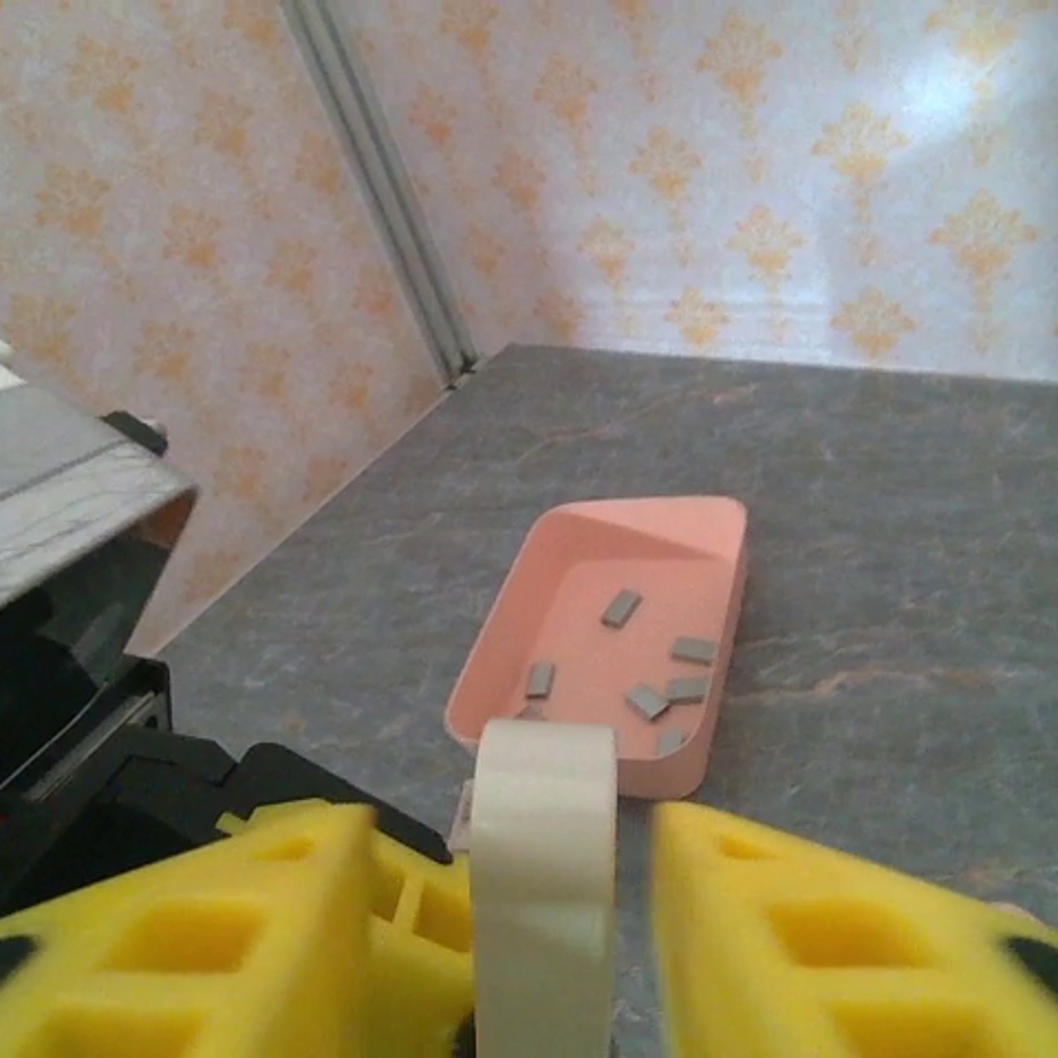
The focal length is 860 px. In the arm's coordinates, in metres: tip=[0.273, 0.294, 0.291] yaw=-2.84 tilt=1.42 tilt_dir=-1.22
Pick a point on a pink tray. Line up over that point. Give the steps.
Pink tray: pixel (668, 549)
Spot straight below the gripper: (540, 885)
Gap right in the picture ≈ 0.013 m
Gap up in the picture ≈ 0.367 m
Picture right, in the arm's axes = (cos(yaw), sin(yaw)) = (cos(-2.84), sin(-2.84)) = (-0.955, -0.297)
Picture up, in the arm's axes = (-sin(yaw), cos(yaw)) = (0.297, -0.955)
Move = gap right * picture right + gap up * picture up = 0.013 * (-0.955, -0.297) + 0.367 * (0.297, -0.955) = (0.097, -0.354) m
Target = tip + move = (0.273, 0.294) + (0.097, -0.354) = (0.370, -0.060) m
Distance to move = sqrt(0.097^2 + (-0.354)^2) = 0.367 m
Lined up before moving (within 0.02 m)? 0.367 >= 0.02, so no
